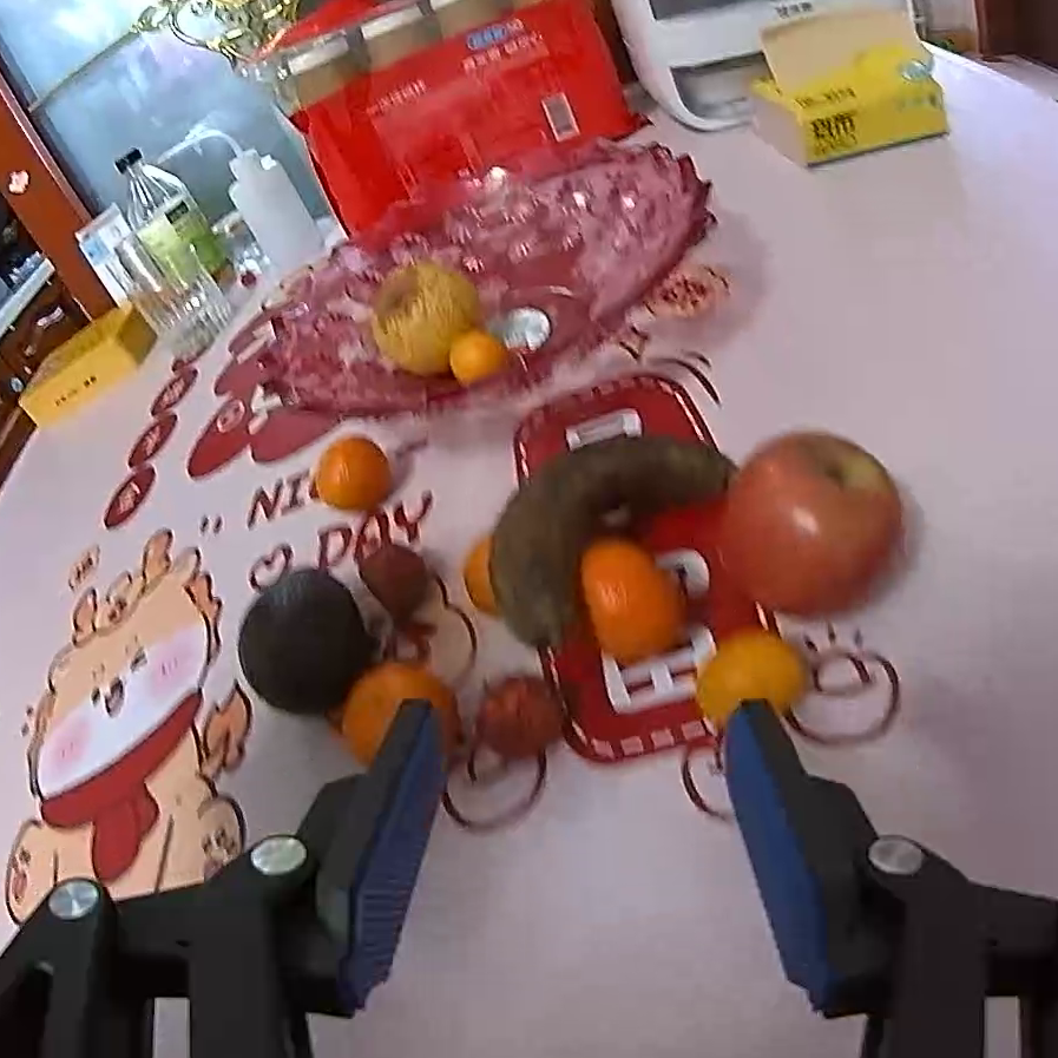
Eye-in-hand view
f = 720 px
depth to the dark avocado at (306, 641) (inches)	10.7
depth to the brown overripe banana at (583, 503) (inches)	10.5
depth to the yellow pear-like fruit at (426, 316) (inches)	15.4
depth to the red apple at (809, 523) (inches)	8.9
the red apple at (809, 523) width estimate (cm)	6.4
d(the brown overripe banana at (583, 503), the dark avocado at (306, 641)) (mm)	123
